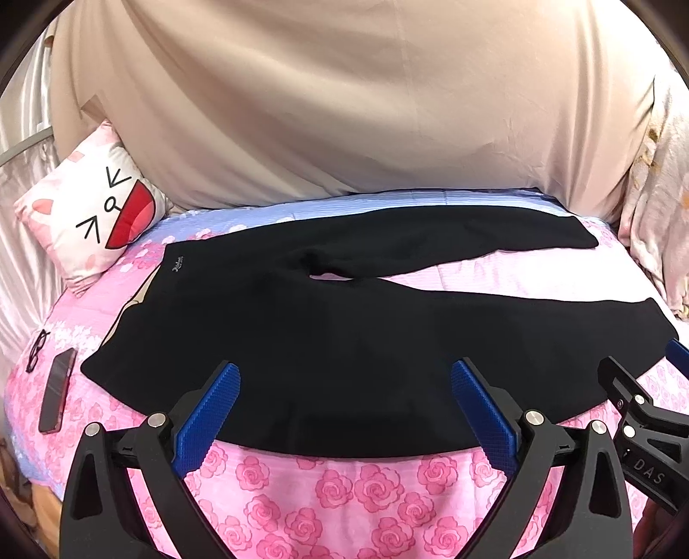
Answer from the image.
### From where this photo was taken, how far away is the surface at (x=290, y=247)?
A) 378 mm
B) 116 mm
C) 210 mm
A) 378 mm

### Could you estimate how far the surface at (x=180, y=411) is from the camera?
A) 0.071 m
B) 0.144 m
A) 0.071 m

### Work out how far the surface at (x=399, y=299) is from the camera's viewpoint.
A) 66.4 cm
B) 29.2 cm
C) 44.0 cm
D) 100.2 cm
B) 29.2 cm

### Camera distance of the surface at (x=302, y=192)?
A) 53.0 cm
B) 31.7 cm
A) 53.0 cm

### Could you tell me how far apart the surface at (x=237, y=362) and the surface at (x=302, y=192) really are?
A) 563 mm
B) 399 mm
B) 399 mm

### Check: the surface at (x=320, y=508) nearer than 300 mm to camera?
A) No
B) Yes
B) Yes

